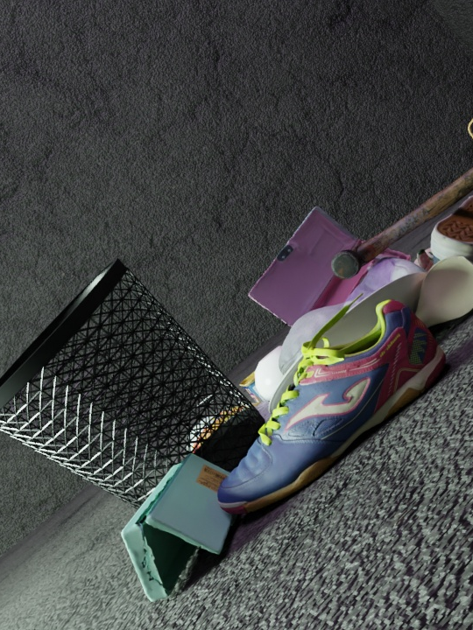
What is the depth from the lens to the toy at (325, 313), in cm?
98.1
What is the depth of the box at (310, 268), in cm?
115.8
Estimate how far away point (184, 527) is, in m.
0.689
